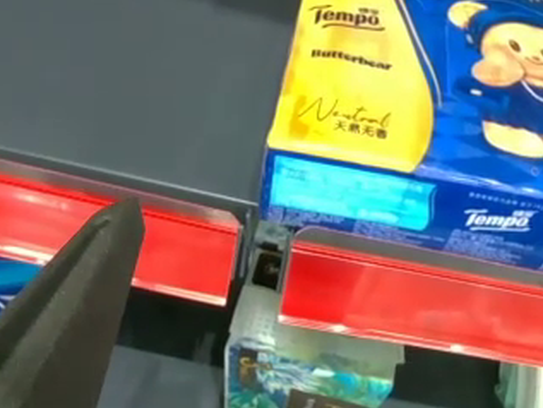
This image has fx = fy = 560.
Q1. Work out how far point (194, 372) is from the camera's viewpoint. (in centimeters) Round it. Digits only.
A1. 61

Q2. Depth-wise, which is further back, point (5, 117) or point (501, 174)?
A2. point (5, 117)

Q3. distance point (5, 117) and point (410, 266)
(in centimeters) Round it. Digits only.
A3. 18

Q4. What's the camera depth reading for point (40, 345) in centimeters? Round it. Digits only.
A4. 8

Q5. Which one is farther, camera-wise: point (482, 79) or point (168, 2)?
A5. point (168, 2)

